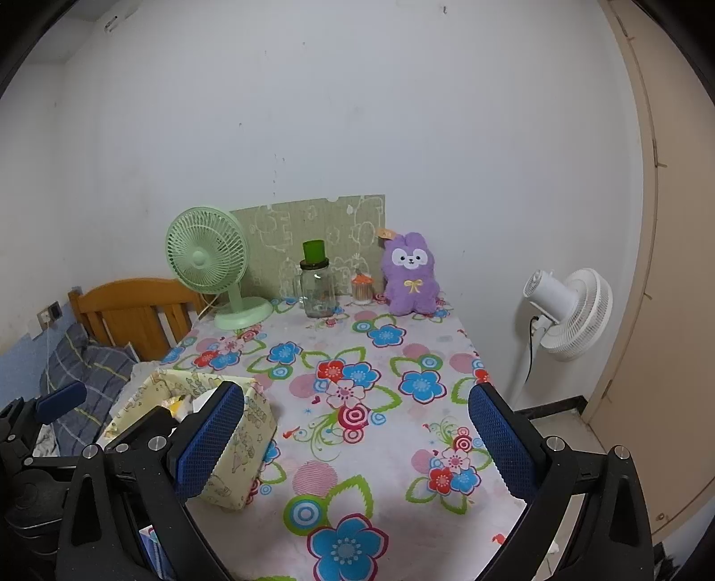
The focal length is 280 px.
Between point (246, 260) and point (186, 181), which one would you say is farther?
point (186, 181)

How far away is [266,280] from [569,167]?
1.05 meters

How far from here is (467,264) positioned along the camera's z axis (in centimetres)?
76.5

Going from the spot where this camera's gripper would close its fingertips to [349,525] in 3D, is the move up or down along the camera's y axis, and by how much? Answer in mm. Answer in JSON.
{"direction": "down", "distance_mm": 206}

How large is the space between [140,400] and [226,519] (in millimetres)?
215

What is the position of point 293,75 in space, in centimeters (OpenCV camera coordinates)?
(-16.9, -63.3, 54.3)

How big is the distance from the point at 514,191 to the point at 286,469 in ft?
2.82

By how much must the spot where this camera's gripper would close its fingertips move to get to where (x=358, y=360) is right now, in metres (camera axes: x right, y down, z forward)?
(0.006, 0.068, 0.392)

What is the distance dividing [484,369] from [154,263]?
40.84 inches

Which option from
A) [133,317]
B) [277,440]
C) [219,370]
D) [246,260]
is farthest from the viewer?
[133,317]

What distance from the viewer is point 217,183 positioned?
0.68m

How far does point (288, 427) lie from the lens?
37.8 cm

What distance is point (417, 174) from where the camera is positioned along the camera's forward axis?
0.67 metres

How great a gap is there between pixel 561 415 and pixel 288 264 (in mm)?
1472

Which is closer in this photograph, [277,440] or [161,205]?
[277,440]

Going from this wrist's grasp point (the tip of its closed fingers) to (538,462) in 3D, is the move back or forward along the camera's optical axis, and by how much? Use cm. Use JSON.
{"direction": "back", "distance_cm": 7.4}

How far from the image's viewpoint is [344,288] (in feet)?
2.67

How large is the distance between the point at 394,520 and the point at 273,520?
0.14 metres

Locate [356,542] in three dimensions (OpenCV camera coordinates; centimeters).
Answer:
(0.2, 25.1, 21.4)

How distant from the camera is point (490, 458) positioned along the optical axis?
0.948 ft

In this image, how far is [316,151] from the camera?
25.44 inches

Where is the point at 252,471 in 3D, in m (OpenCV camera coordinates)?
(-0.129, 0.207, 0.284)

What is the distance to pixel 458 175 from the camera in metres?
0.66

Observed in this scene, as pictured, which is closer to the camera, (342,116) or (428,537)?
(428,537)

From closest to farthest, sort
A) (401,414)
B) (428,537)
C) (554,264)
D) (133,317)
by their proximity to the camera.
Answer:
(428,537) < (401,414) < (554,264) < (133,317)

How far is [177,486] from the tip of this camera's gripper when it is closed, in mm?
93

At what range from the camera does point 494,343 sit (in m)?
0.87
